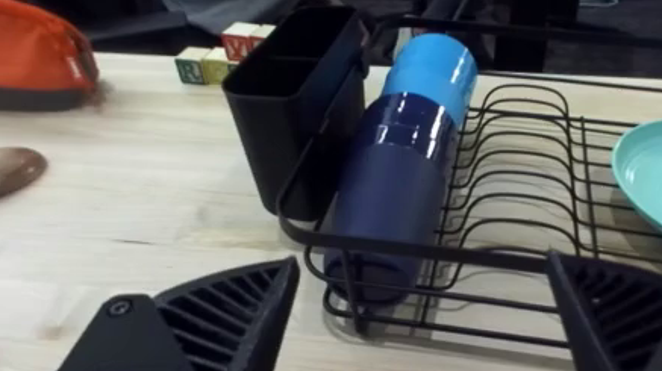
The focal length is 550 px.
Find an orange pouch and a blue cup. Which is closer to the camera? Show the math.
Orange pouch: at (9, 61), depth ≈ 53.0 cm
Blue cup: at (394, 176), depth ≈ 33.5 cm
Comparison: 33.5 < 53.0
Answer: blue cup
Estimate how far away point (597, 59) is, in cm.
263.8
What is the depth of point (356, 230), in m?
0.31
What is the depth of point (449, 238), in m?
0.41
